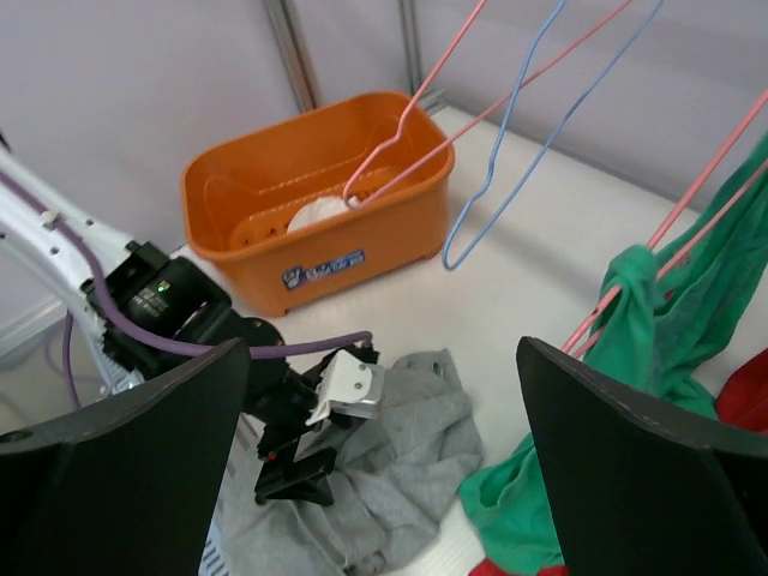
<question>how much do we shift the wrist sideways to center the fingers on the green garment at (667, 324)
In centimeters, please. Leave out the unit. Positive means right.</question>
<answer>24.9</answer>
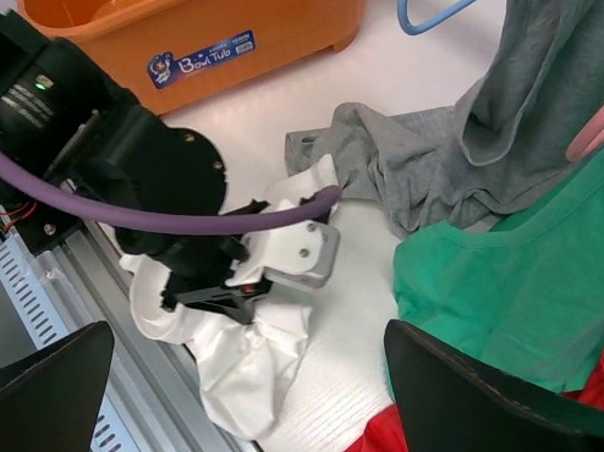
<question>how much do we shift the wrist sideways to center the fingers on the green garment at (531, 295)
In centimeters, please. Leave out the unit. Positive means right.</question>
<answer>15.6</answer>
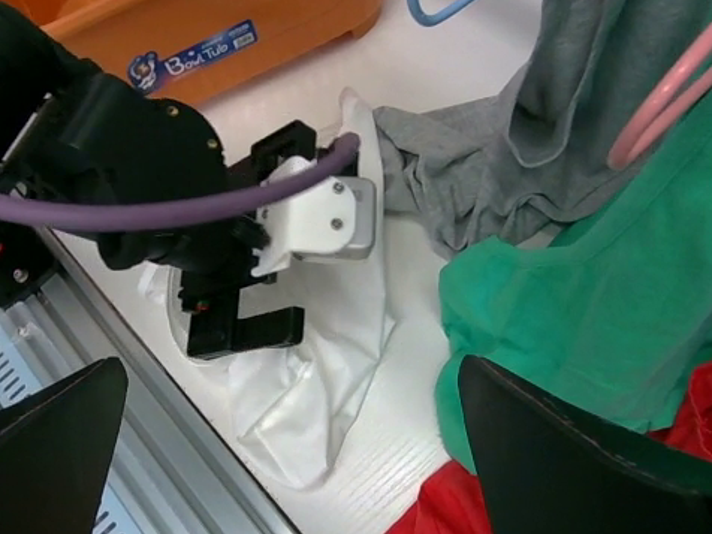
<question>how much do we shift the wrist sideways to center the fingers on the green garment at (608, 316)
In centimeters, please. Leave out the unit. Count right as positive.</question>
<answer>14.2</answer>
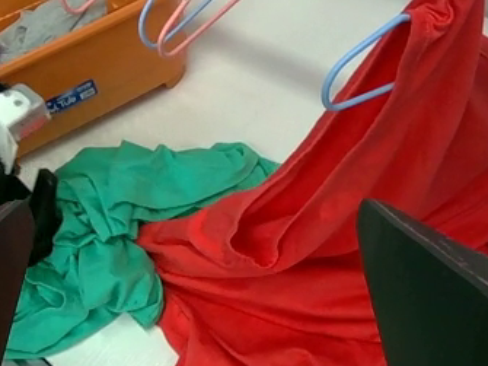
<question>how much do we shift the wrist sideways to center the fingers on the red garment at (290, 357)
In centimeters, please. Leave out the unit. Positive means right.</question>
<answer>8.6</answer>
